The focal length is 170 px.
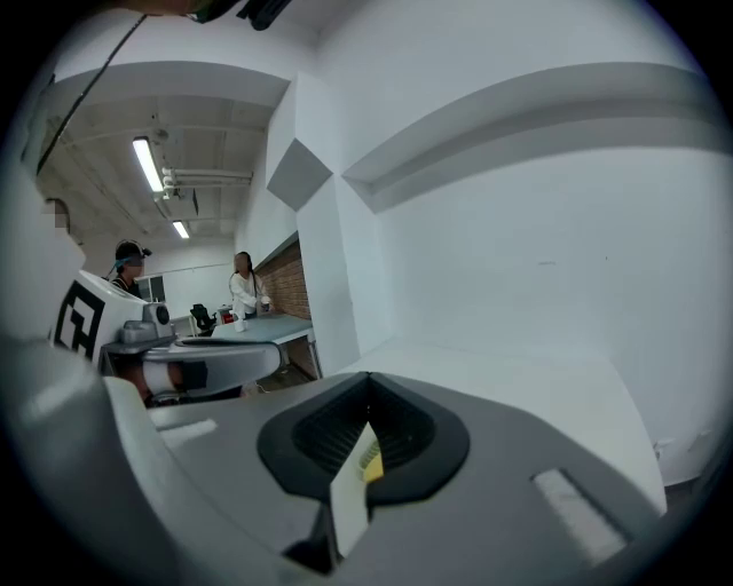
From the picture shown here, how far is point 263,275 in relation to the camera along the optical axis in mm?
2384

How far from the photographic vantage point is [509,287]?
0.413 m

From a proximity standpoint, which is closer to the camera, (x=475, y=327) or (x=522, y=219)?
(x=522, y=219)

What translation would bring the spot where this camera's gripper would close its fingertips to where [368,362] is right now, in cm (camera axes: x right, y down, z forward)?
(0.6, 20.8, 47.5)

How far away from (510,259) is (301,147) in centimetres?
78.2

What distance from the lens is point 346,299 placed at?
0.633 m

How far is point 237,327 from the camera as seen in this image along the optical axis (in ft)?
4.252

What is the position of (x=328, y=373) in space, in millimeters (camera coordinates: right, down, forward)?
(-219, 463, 869)

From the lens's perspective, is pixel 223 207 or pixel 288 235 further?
pixel 223 207

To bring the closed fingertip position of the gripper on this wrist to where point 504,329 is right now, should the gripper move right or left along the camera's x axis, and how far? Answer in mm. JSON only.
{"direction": "right", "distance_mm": 414}

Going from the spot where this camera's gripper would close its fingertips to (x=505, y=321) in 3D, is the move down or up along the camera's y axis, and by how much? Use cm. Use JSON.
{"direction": "down", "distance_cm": 4.4}

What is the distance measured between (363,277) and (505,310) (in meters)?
0.489

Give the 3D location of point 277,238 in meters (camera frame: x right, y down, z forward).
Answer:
(-0.762, -0.418, 1.327)

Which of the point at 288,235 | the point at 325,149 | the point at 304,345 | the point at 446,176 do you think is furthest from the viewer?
the point at 304,345

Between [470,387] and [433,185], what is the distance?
619 millimetres

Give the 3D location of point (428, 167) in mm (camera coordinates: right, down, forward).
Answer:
(208, -418, 510)

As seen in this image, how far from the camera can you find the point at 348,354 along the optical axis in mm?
684

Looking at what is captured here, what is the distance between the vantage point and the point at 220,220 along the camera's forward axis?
3580 millimetres

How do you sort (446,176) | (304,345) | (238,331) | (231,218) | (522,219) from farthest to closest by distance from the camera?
(231,218), (304,345), (238,331), (446,176), (522,219)

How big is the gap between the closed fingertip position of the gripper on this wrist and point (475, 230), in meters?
0.528

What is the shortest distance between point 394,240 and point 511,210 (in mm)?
417

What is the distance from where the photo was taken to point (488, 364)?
0.432 m

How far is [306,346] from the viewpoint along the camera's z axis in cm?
156.0

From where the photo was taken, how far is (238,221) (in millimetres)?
3198

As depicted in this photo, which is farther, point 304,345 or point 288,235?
point 304,345

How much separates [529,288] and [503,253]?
0.123m

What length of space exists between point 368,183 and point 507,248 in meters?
0.603
